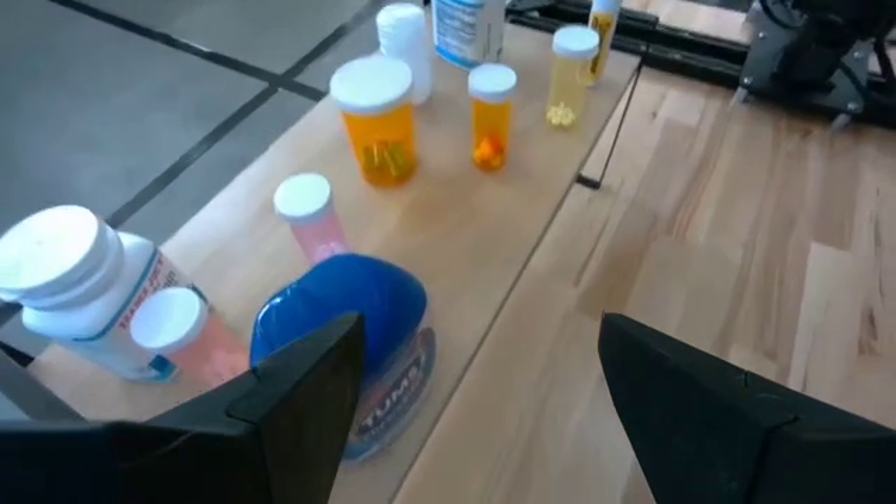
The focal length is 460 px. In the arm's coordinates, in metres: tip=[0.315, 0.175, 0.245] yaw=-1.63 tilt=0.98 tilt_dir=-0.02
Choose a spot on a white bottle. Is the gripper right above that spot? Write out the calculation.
White bottle: at (70, 287)
Spot straight below the gripper: (486, 500)
Offset right in the image ≈ -0.155 m
Offset up in the image ≈ 0.040 m
Image right, in the arm's axes = (cos(yaw), sin(yaw)) = (cos(-1.63), sin(-1.63)) = (-0.059, -0.998)
Image up, in the arm's axes = (-sin(yaw), cos(yaw)) = (0.998, -0.059)
Move = offset right × image right + offset up × image up = -0.155 × (-0.059, -0.998) + 0.040 × (0.998, -0.059) = (0.049, 0.152) m
New position = tip + move = (0.315, 0.175) + (0.049, 0.152) = (0.364, 0.327) m
Length of the move = √(0.049² + 0.152²) = 0.160 m
Lined up (within 0.02 m)? 0.160 ≥ 0.02, so no
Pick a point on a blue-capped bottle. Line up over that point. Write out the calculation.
Blue-capped bottle: at (367, 291)
Spot straight below the gripper: (486, 500)
Offset right in the image ≈ -0.038 m
Offset up in the image ≈ 0.026 m
Image right, in the arm's axes = (cos(yaw), sin(yaw)) = (cos(-1.63), sin(-1.63)) = (-0.059, -0.998)
Image up, in the arm's axes = (-sin(yaw), cos(yaw)) = (0.998, -0.059)
Move = offset right × image right + offset up × image up = -0.038 × (-0.059, -0.998) + 0.026 × (0.998, -0.059) = (0.028, 0.036) m
New position = tip + move = (0.315, 0.175) + (0.028, 0.036) = (0.343, 0.211) m
Length of the move = √(0.028² + 0.036²) = 0.046 m
Lined up to begin with (within 0.02 m)? 0.046 ≥ 0.02, so no
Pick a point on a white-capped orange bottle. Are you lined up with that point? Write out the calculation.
White-capped orange bottle: at (378, 119)
Spot straight below the gripper: (486, 500)
Offset right in the image ≈ -0.054 m
Offset up in the image ≈ 0.160 m
Image right, in the arm's axes = (cos(yaw), sin(yaw)) = (cos(-1.63), sin(-1.63)) = (-0.059, -0.998)
Image up, in the arm's axes = (-sin(yaw), cos(yaw)) = (0.998, -0.059)
Move = offset right × image right + offset up × image up = -0.054 × (-0.059, -0.998) + 0.160 × (0.998, -0.059) = (0.163, 0.044) m
New position = tip + move = (0.315, 0.175) + (0.163, 0.044) = (0.478, 0.219) m
Length of the move = √(0.163² + 0.044²) = 0.169 m
Lined up (within 0.02 m)? 0.169 ≥ 0.02, so no
